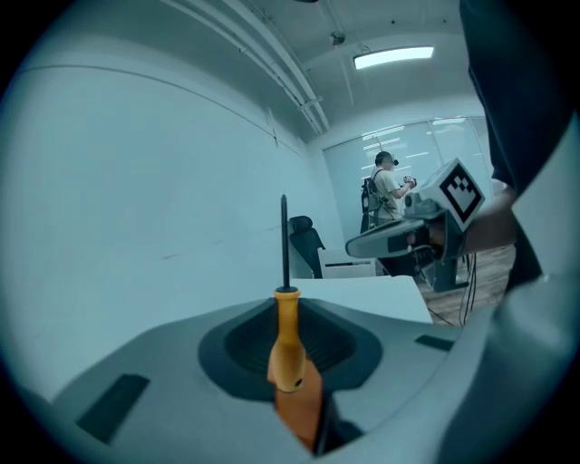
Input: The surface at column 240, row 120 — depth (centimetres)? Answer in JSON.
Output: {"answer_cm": 97.5}
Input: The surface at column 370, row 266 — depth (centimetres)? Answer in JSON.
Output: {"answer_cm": 76.6}
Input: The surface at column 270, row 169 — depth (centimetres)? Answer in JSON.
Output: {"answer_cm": 126.4}
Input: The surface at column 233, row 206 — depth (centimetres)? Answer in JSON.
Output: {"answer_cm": 82.2}
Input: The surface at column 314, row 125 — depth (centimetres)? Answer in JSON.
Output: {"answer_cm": 210.6}
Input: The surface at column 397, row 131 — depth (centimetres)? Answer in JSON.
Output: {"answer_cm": 178.1}
